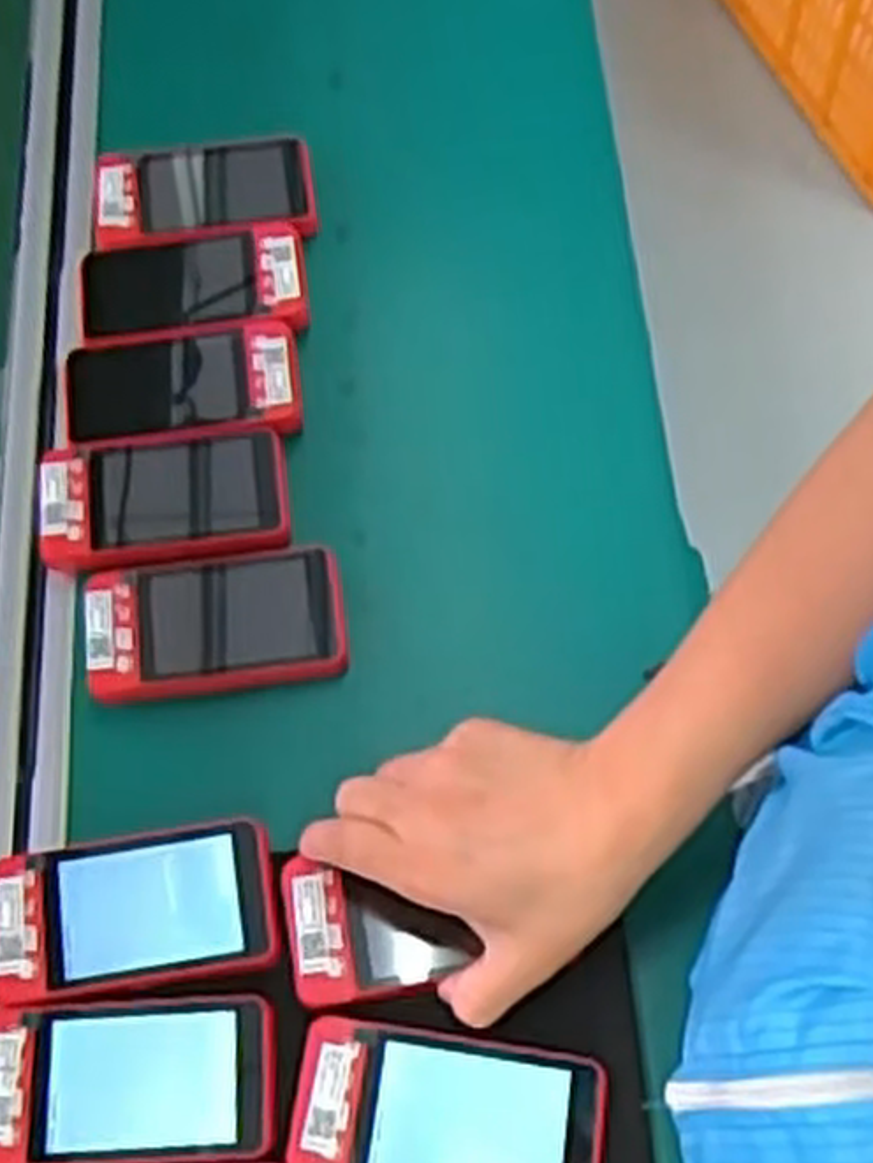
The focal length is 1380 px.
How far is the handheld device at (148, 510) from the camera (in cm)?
68.0
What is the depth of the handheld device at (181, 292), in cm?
73.5
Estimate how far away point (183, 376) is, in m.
0.70
